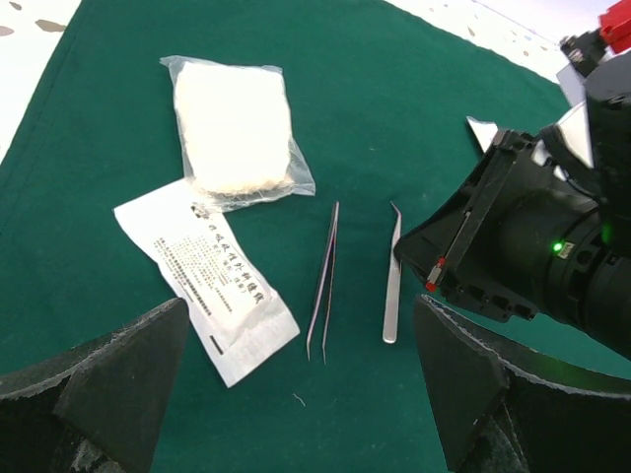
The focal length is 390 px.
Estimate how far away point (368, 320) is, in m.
0.275
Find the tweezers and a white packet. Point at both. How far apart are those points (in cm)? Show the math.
Tweezers: at (331, 241), depth: about 28.6 cm
White packet: at (244, 160), depth: about 26.3 cm
Offset across the image: about 8.3 cm
Depth offset = 28.6 - 26.3 = 2.3 cm
Straight-line distance = sqrt(offset across the image^2 + depth offset^2) = sqrt(8.3^2 + 2.3^2) = 8.6 cm
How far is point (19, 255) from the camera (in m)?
0.204
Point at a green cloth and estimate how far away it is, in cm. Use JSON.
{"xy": [385, 86], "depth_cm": 38.1}
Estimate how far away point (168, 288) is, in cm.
22.8
